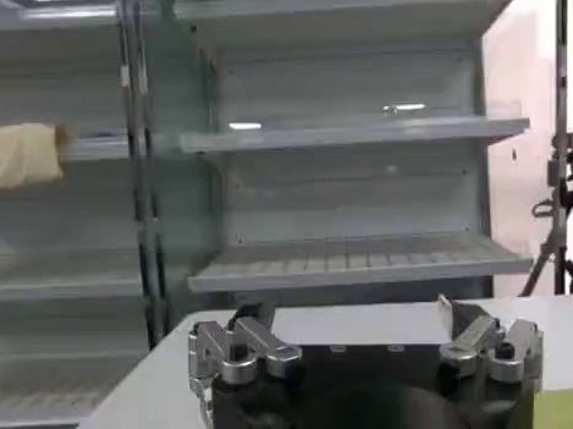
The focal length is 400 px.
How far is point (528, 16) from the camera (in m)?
1.431
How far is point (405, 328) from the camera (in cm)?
53.5
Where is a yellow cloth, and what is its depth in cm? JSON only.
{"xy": [20, 148], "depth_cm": 100.5}
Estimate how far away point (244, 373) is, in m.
0.130
